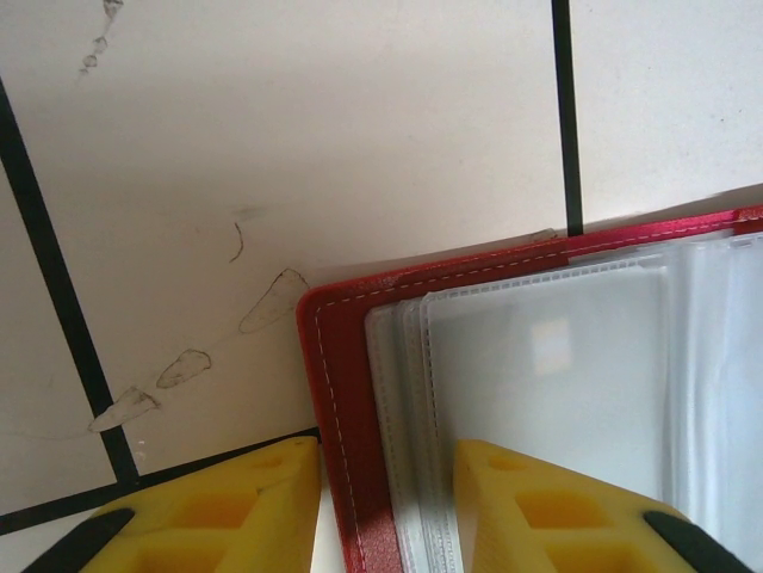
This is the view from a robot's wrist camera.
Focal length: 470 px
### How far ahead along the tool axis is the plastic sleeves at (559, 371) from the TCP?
1.4cm.

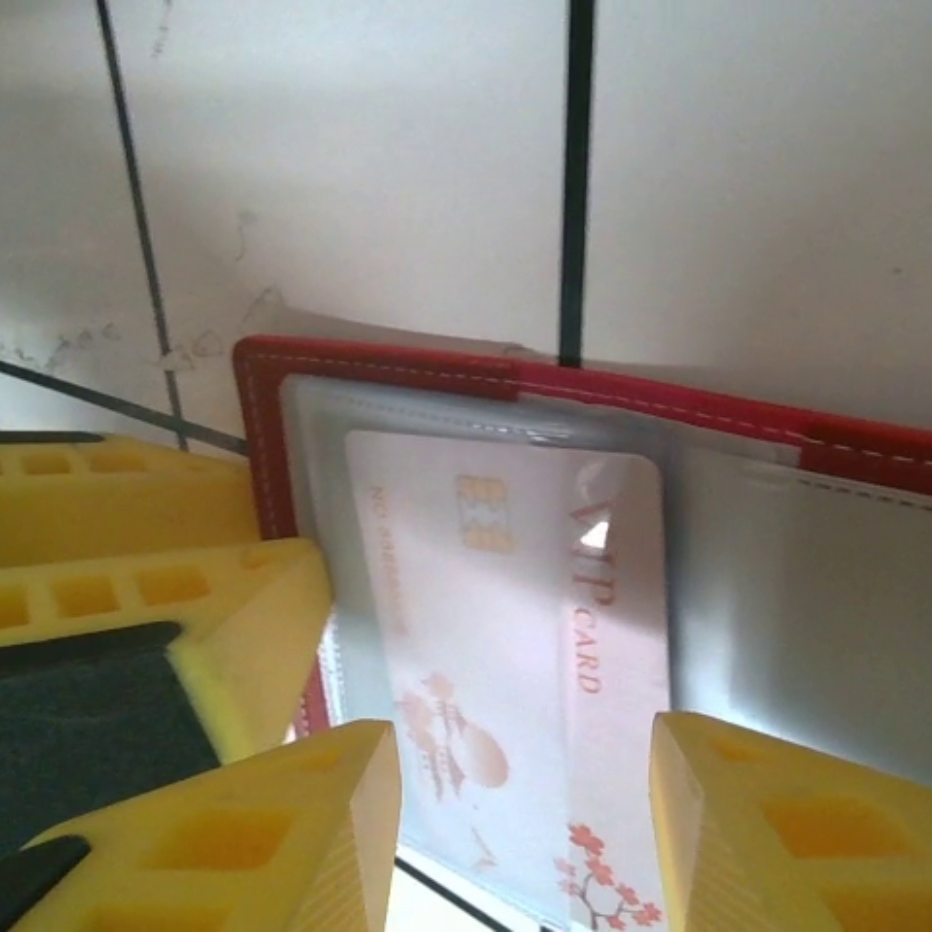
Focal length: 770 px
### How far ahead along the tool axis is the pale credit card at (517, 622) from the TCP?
2.9cm.

